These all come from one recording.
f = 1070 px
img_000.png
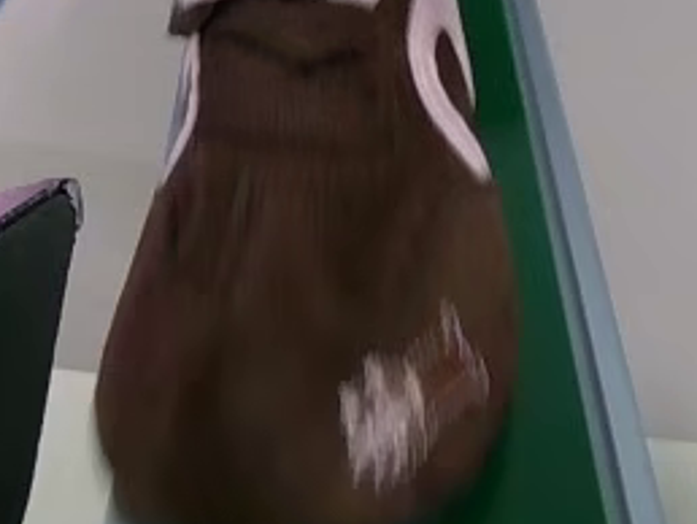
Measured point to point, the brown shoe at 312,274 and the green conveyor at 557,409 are 5.2 centimeters apart.
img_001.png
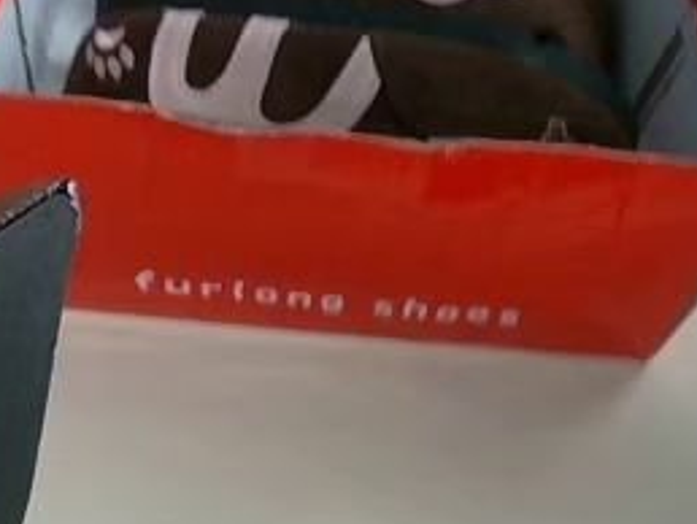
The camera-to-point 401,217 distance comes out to 25.5 centimeters.
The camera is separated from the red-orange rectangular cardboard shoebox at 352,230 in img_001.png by 25.9 centimeters.
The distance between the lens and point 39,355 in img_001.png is 9.4 centimeters.
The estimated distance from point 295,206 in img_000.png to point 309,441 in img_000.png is 2.9 centimeters.
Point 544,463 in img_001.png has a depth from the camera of 28.6 centimeters.
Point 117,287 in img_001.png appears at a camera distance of 28.3 centimeters.
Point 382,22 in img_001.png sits 28.4 centimeters from the camera.
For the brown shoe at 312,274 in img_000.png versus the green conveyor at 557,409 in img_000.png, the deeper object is the green conveyor.
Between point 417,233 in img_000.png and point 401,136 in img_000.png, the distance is 1.3 centimeters.
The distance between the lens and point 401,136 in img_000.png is 13.8 centimeters.
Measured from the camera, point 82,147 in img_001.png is 23.7 centimeters away.
